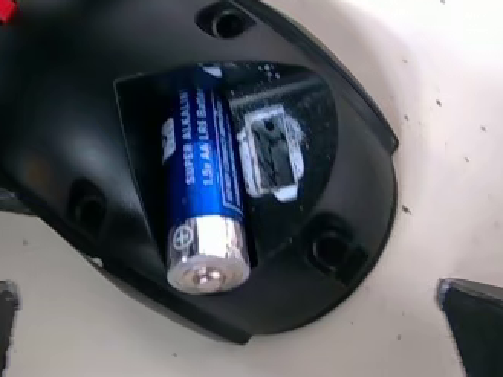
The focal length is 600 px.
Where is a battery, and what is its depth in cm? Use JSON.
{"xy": [205, 214], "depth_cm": 10.9}
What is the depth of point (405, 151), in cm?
12.0
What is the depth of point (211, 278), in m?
0.111
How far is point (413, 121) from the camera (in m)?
0.120
